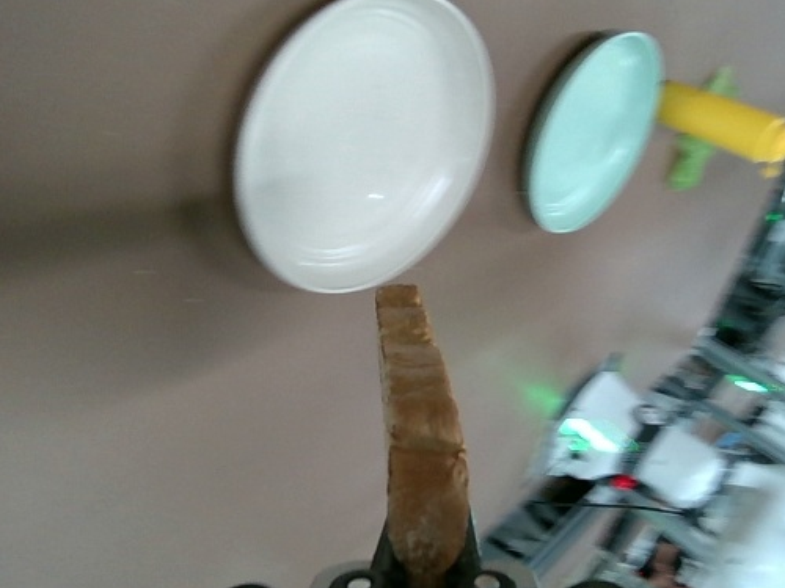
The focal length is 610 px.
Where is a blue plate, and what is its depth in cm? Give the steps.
Location: (598, 110)
Endpoints: (543, 226), (640, 33)
Size in pixels = √((640 - 543)² + (226 - 33)²) = 216 px
True size ≈ 20.0 cm
Distance from the camera = focal length · true size / size in pixels = 610 · 20.0 / 216 = 56.5 cm
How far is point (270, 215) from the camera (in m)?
0.366
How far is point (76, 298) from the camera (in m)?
0.315
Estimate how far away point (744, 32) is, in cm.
81.4
